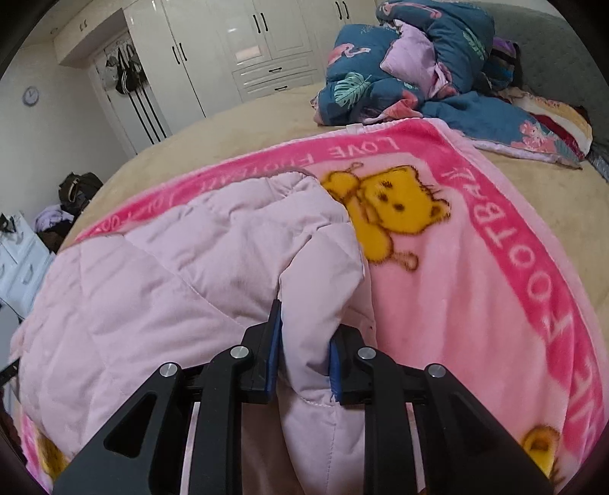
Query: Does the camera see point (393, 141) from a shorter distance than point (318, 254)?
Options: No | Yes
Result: No
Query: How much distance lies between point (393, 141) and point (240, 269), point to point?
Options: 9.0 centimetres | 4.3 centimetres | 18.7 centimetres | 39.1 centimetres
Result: 39.1 centimetres
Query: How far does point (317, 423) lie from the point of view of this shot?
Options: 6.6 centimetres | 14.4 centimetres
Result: 6.6 centimetres
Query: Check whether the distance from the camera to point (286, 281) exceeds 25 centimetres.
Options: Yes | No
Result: No
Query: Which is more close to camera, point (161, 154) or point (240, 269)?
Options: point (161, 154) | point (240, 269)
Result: point (240, 269)
